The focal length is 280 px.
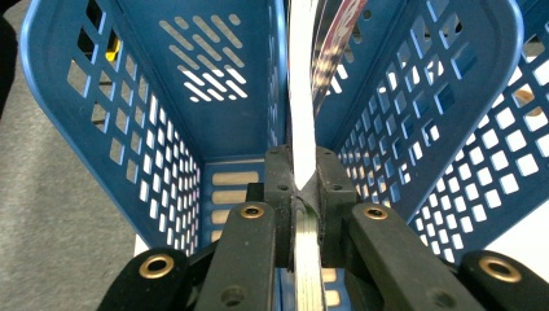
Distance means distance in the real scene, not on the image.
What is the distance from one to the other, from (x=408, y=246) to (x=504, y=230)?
198 millimetres

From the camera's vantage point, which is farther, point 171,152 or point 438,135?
point 171,152

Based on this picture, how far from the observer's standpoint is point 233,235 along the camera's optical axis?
66mm

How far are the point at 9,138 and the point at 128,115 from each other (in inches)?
50.92

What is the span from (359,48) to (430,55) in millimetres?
62

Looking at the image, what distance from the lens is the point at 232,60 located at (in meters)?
0.20

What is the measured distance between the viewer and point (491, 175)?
21.2cm

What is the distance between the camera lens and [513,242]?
13.19 inches

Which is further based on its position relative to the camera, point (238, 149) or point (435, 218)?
point (238, 149)

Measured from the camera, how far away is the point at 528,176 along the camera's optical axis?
182 millimetres

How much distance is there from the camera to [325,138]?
0.32 metres

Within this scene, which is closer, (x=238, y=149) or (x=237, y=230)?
(x=237, y=230)

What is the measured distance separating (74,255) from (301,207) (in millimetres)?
1072

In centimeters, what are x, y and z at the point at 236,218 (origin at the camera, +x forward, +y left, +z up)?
(7.3, 1.0, -1.6)

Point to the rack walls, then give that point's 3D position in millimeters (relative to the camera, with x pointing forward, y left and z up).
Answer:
(149, 141), at (191, 85, 9)

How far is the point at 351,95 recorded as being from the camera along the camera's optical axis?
0.811 feet

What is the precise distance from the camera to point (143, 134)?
177 mm

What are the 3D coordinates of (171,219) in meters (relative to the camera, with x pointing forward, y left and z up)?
(0.223, 0.082, -0.051)
